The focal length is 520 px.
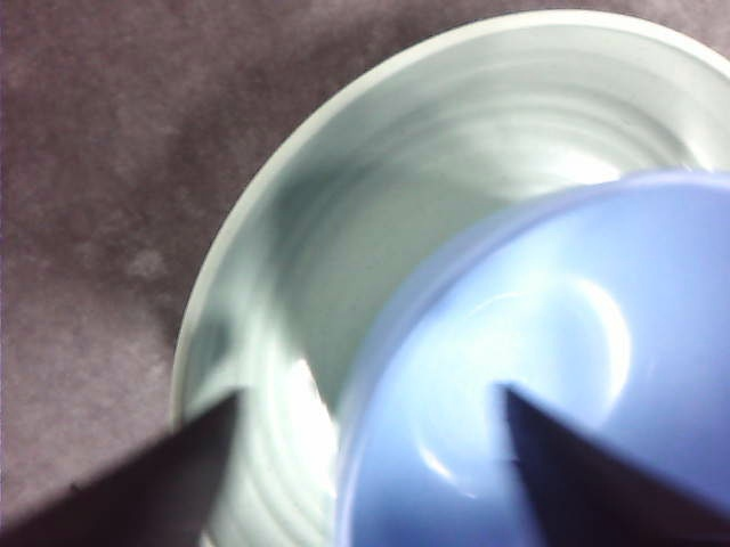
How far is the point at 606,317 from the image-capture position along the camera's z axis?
165 mm

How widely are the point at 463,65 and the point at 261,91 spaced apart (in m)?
0.052

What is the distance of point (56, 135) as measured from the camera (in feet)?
0.417

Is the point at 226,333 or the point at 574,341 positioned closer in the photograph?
the point at 226,333

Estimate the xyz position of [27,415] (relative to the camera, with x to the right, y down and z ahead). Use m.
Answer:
(-0.094, 0.039, 0.141)

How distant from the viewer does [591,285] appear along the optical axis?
6.31 inches

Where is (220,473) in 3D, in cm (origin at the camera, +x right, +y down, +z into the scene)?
(-3.0, 3.9, 10.2)

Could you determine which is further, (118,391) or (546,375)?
(546,375)

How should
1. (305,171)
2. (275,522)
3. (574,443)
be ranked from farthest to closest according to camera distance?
(275,522) > (305,171) > (574,443)

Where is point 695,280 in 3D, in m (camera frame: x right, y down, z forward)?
(0.091, 0.002, 0.148)

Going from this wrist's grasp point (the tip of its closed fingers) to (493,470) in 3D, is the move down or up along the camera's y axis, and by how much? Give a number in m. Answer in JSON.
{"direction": "down", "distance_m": 0.035}

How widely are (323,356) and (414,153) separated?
0.063 m

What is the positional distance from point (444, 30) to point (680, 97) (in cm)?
6.9

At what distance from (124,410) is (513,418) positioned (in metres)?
0.108

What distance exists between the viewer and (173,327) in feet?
0.474

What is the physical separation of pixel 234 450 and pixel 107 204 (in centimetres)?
7.2

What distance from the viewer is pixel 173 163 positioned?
5.30 inches

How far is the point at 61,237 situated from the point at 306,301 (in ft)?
0.211

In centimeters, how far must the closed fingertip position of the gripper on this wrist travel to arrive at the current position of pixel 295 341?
3.4

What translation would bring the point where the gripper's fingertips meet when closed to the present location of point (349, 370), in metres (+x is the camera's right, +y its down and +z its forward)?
(-0.008, -0.001, 0.031)

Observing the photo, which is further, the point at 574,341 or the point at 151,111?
the point at 574,341

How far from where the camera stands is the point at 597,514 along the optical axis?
0.074 meters

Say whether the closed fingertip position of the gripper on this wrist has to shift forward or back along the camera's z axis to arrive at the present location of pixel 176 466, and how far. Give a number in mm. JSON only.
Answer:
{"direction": "back", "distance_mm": 38}

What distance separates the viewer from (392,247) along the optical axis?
0.147 metres

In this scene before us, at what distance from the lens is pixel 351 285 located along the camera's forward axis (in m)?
0.147

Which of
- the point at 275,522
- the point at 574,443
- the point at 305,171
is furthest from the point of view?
the point at 275,522

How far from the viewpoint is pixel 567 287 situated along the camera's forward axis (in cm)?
16.1
